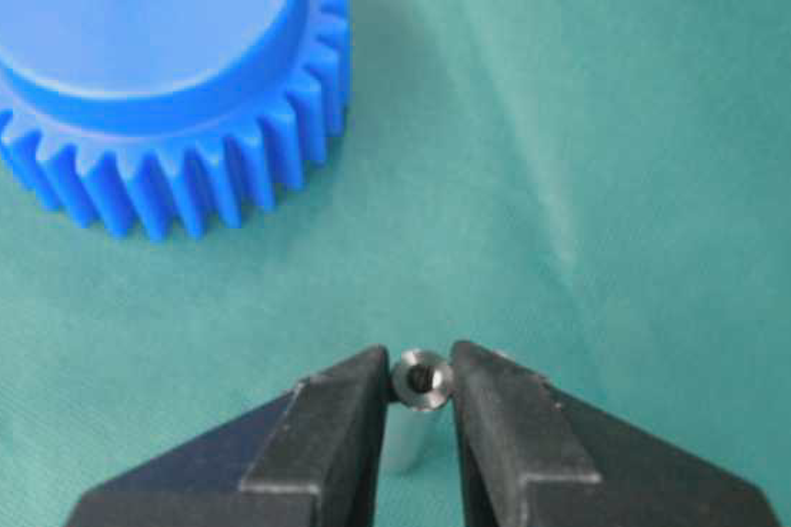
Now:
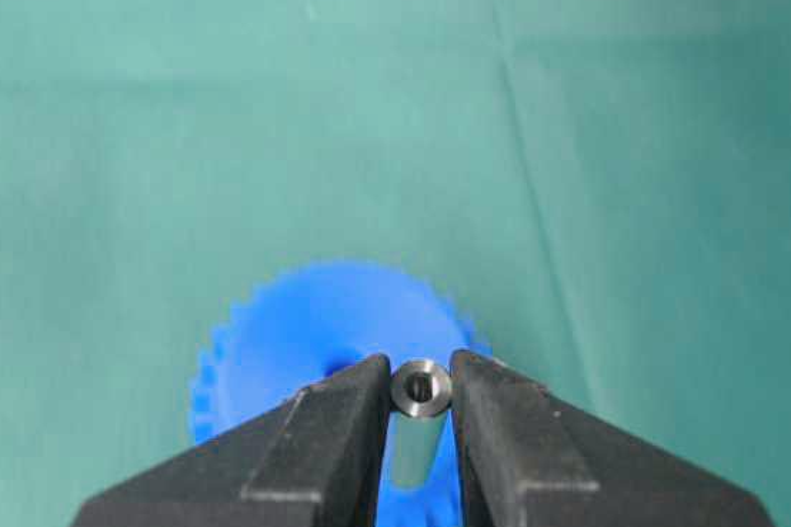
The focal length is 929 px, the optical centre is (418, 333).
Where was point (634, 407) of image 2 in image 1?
[497, 22]
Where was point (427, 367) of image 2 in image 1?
moved
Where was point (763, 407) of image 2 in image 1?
[645, 9]
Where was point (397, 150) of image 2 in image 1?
out of view
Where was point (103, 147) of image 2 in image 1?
out of view
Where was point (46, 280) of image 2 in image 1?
out of view
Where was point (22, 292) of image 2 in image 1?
out of view
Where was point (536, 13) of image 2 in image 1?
out of view
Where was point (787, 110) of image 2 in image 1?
out of view
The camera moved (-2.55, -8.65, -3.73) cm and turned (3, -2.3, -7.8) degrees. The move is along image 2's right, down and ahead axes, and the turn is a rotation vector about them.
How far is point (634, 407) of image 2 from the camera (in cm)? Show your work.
In image 1: (497, 22)
Lens distortion: small
Without the rotation = (497, 22) rotated by (-3, 2.3, 7.8) degrees = (571, 90)
Disparity in y = 90 − 407 = -317 px
Pixels from centre = 90 − 333 = -243 px
Depth = (focal length × move down − pixels from centre × move ahead) ÷ disparity = (929 × (-8.65) − (-243) × (-3.73)) ÷ (-317) = (-8035.85 − 906.39) ÷ (-317) = -8942.24 ÷ (-317) = 28.2 cm
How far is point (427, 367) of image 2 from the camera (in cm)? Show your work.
In image 1: it moved, so can't triangulate
Depth ≈ 15.8 cm
